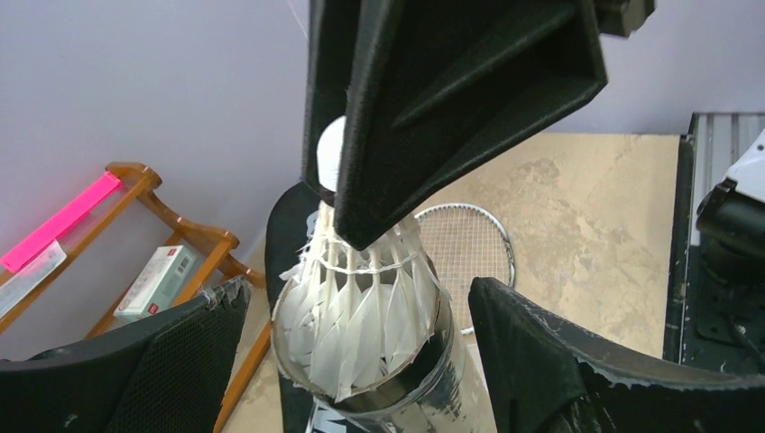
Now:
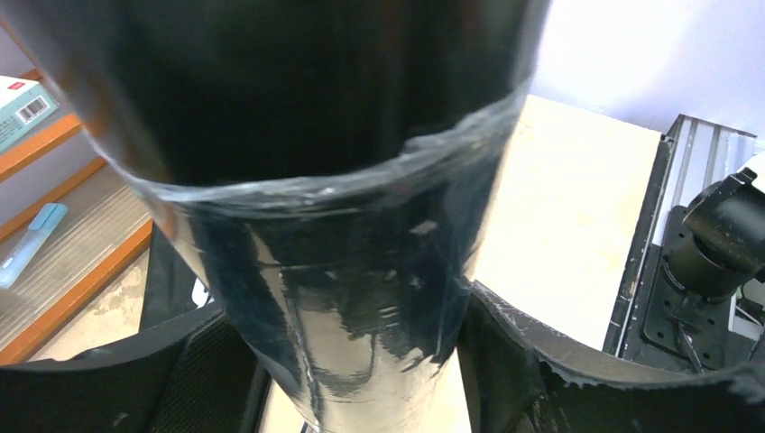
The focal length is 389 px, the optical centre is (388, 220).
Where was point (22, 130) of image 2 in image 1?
[180, 280]
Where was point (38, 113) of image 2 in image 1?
[186, 266]
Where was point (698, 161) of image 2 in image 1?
[722, 151]
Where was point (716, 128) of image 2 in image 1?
[733, 116]
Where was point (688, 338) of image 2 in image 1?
[741, 328]
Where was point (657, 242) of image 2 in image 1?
[695, 242]
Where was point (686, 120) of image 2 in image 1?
[702, 116]
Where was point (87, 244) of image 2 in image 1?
hidden
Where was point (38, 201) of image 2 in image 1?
hidden
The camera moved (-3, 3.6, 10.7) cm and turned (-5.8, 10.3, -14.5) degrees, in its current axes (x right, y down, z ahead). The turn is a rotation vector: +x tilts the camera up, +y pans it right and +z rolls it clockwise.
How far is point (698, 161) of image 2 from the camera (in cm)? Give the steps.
Match in image 1: (722, 151)
Lens distortion: small
With the camera's turn undone = (722, 151) rotated by (5.8, -10.3, 14.5) degrees = (629, 190)
Shift in x = 629 - 698 = -69 px
Pixels from centre = 629 - 388 = 241 px
Depth = (focal length * move right - pixels from centre * move ahead) / shift = (389 * (-3) - 241 * 10.7) / (-69) = (-1167 - 2578.7) / (-69) = -3745.7 / (-69) = 54.3 cm
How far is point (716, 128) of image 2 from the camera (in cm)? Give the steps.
Match in image 1: (733, 116)
Lens distortion: small
With the camera's turn undone = (733, 116) rotated by (5.8, -10.3, 14.5) degrees = (647, 162)
Shift in x = 647 - 716 = -69 px
Pixels from centre = 647 - 388 = 259 px
Depth = (focal length * move right - pixels from centre * move ahead) / shift = (389 * (-3) - 259 * 10.7) / (-69) = (-1167 - 2771.3) / (-69) = -3938.3 / (-69) = 57.1 cm
